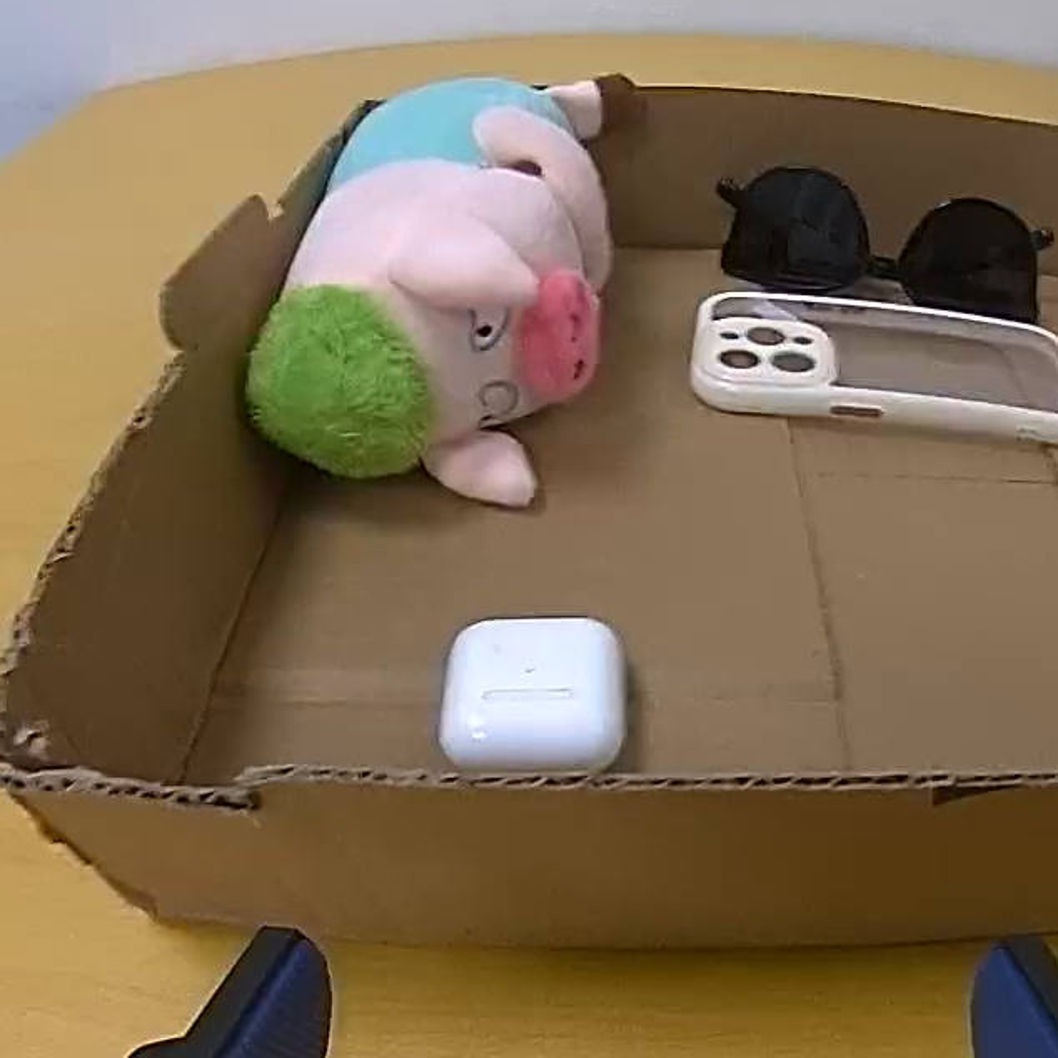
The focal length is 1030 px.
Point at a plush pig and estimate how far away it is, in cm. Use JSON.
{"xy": [459, 296], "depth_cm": 26.7}
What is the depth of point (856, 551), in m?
0.303
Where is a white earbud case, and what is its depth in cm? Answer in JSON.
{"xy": [534, 696], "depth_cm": 23.1}
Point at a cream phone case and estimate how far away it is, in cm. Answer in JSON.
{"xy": [893, 371], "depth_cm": 36.7}
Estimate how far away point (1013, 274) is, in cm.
39.0
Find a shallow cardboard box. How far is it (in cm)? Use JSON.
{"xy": [977, 863], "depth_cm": 18.2}
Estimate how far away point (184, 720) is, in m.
0.245
